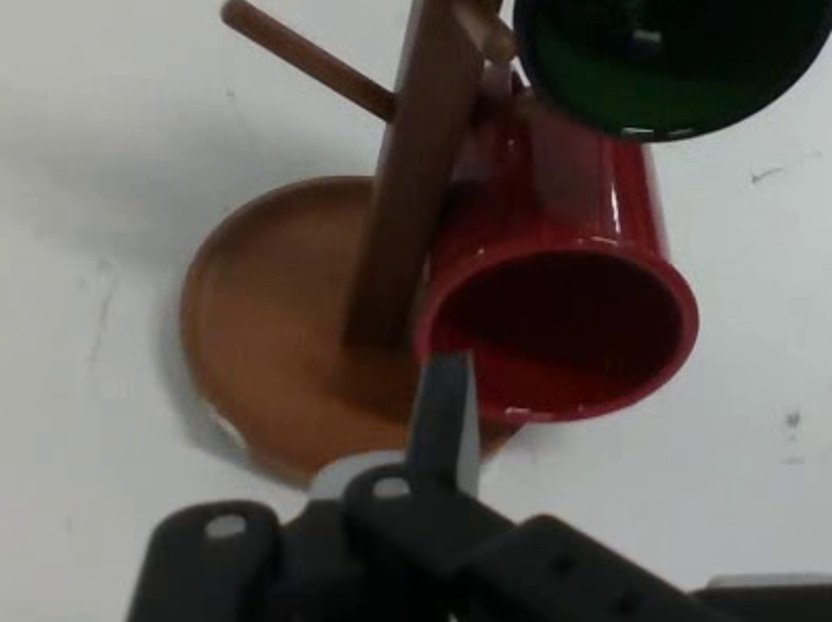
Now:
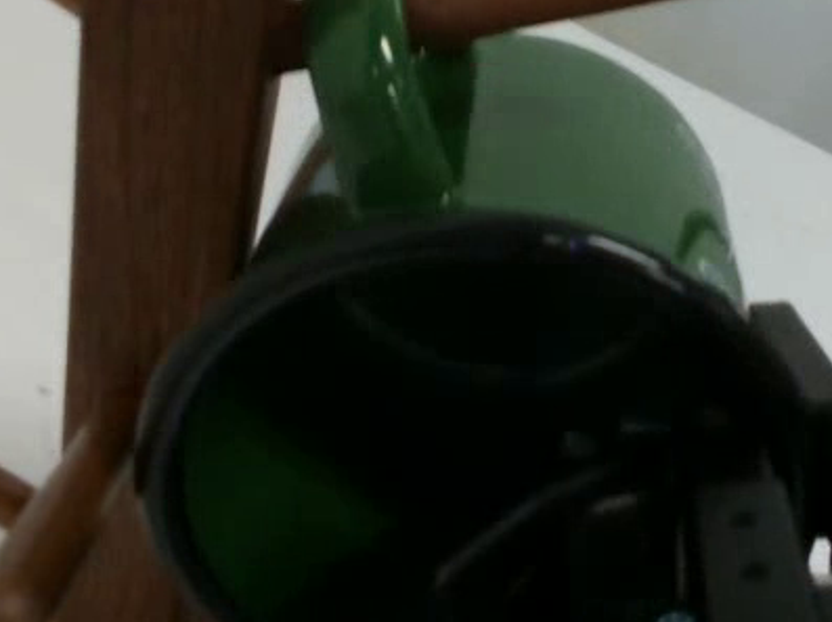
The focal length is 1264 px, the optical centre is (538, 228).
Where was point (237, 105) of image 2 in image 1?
out of view
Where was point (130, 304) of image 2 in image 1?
out of view
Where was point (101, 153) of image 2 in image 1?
out of view
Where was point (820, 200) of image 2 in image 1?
out of view
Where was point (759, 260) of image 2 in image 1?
out of view
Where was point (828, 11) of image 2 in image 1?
out of view
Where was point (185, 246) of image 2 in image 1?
out of view
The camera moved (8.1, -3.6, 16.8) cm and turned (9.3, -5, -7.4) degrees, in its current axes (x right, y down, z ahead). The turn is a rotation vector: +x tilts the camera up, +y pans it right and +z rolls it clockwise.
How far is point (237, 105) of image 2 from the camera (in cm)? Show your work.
In image 1: out of view, so can't triangulate
Estimated depth ≈ 16.1 cm
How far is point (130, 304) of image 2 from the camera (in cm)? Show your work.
In image 1: out of view, so can't triangulate
Estimated depth ≈ 18.5 cm
